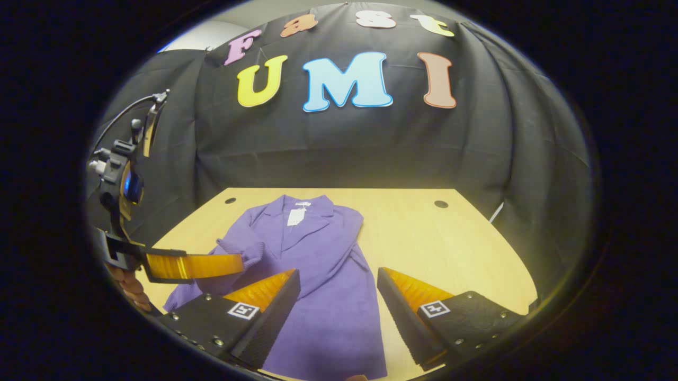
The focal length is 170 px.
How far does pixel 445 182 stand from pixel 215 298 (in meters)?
0.772

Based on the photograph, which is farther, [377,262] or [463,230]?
[463,230]

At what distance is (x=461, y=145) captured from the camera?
0.532m

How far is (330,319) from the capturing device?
7.65 inches

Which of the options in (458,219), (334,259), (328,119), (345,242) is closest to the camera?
(334,259)

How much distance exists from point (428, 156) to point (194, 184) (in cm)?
123.7

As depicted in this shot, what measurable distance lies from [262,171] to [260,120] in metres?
0.272

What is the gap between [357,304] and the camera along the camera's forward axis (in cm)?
22.7

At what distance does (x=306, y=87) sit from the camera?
0.561 meters

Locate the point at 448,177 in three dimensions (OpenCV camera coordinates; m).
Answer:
(0.453, -0.082, 0.608)

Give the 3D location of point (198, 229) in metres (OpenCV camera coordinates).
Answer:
(-0.456, 0.128, 0.397)

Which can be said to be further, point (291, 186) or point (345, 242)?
point (291, 186)

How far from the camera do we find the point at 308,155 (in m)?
0.677

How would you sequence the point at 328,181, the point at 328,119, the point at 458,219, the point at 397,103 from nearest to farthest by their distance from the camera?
the point at 458,219
the point at 397,103
the point at 328,119
the point at 328,181

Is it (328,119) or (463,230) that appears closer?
(463,230)

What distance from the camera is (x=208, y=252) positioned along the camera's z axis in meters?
0.313

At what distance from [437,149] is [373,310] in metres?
0.636

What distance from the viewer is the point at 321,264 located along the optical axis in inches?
11.52

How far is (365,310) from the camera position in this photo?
0.697 feet

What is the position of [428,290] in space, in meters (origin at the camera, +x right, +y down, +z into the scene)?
(0.063, 0.077, 0.091)

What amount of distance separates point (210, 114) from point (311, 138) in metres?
0.673

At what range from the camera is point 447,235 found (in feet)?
1.217

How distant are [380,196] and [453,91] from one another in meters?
0.583
